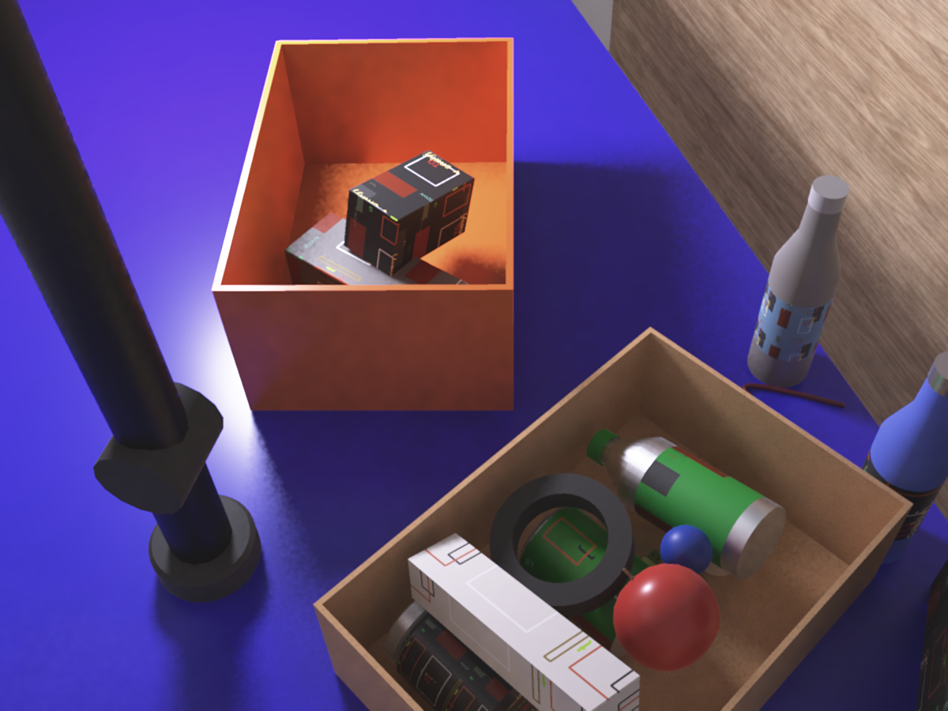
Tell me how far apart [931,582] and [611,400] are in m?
0.311

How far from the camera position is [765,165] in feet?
5.795

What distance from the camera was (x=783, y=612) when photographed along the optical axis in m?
0.868

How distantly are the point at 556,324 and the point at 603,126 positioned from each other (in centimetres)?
34.0

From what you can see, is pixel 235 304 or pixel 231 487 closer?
pixel 235 304

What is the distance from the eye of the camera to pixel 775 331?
974 mm

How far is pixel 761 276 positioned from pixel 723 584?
0.380 meters

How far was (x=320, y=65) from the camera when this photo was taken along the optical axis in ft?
3.801

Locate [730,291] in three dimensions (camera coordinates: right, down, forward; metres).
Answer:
(0.274, -0.069, 1.111)

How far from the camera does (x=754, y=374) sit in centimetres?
103.3

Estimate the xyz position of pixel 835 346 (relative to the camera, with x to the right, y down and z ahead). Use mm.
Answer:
(590, -15, 1699)

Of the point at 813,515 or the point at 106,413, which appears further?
the point at 813,515

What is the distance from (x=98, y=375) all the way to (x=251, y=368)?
293 mm

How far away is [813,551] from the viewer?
2.965 ft

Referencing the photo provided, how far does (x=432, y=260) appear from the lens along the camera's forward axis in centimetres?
115.1

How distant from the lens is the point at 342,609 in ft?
2.578

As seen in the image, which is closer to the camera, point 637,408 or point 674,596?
point 674,596

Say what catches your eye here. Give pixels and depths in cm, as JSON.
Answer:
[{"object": "ball", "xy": [686, 548], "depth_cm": 79.0}, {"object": "bottle", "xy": [691, 498], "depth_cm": 82.7}]
